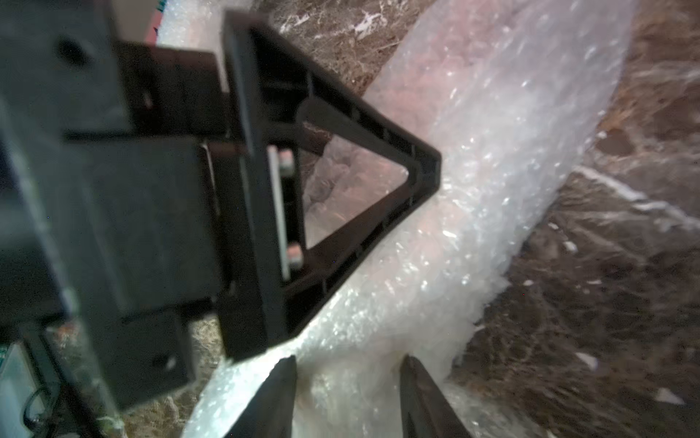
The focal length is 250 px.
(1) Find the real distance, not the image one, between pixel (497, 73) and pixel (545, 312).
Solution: 11.8 cm
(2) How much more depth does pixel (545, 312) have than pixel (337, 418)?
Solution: 4.4 cm
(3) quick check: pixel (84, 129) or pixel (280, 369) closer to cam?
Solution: pixel (84, 129)
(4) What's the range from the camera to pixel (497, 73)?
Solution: 9.7 cm
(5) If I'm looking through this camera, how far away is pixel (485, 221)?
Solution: 9.5 cm
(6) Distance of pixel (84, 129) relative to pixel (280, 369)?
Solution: 7.5 cm
